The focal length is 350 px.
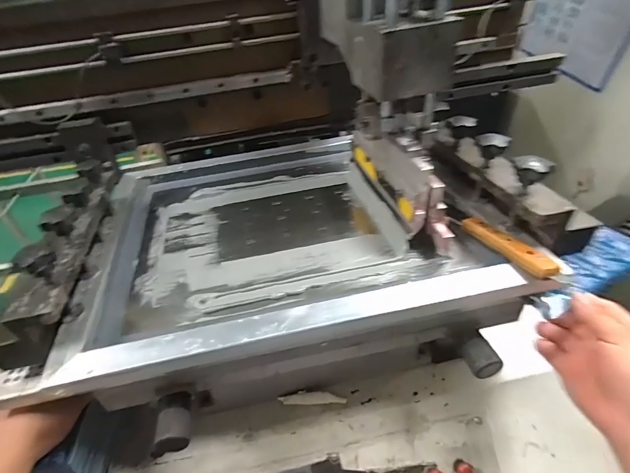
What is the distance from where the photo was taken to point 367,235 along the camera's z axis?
0.477 meters

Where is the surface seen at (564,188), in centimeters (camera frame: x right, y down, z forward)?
(65.1, -12.7, 99.5)

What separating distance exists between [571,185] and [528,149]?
204 millimetres

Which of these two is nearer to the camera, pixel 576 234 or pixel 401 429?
pixel 576 234

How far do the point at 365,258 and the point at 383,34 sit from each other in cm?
24.0

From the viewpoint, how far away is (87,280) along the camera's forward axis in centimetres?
39.6

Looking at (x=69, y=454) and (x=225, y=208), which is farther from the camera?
(x=225, y=208)

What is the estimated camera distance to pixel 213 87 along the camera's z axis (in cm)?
59.3

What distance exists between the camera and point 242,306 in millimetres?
376

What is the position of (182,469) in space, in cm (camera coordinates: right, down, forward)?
(-17.4, 30.3, 44.5)

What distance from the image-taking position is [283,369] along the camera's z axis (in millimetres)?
424

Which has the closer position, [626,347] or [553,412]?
[626,347]

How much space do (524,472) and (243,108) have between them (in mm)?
731

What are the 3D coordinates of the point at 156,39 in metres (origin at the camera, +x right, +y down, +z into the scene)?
(-0.249, -0.308, 0.531)

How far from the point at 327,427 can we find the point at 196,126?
56.3 centimetres

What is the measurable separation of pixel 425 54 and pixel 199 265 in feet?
1.121

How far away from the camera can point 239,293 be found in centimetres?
39.4

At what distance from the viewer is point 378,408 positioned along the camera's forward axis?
0.508m

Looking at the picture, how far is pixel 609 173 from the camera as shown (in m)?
0.882

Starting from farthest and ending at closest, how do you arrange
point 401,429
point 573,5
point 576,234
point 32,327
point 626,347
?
point 573,5 > point 401,429 > point 576,234 > point 626,347 > point 32,327

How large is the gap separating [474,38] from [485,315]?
0.480m

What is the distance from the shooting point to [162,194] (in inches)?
23.19

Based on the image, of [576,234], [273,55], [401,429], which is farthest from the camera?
[273,55]
